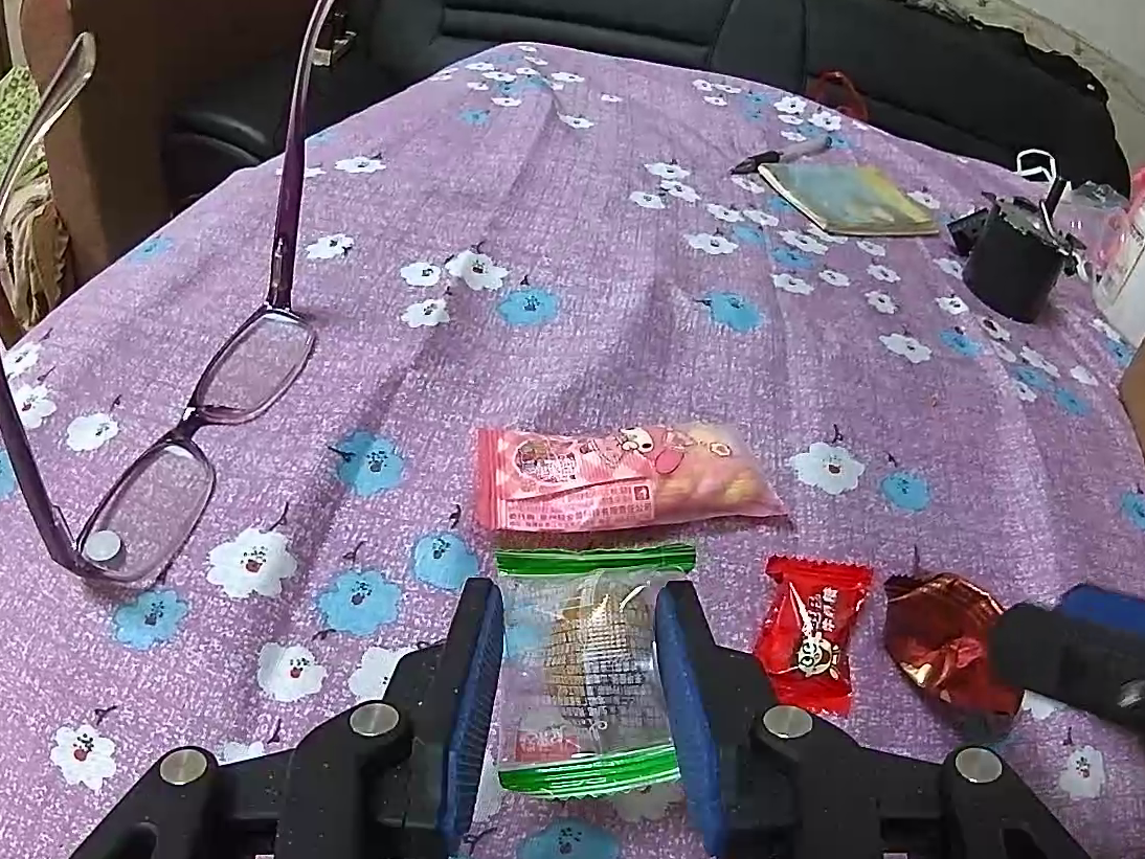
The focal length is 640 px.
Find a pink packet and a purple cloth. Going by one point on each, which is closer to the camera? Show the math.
Pink packet: pixel (646, 474), depth ≈ 18.3 cm
Purple cloth: pixel (576, 205), depth ≈ 32.0 cm
Comparison: 18.3 < 32.0
Closer to the camera: pink packet
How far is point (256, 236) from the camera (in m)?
0.27
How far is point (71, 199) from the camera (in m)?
0.91
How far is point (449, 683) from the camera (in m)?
0.09
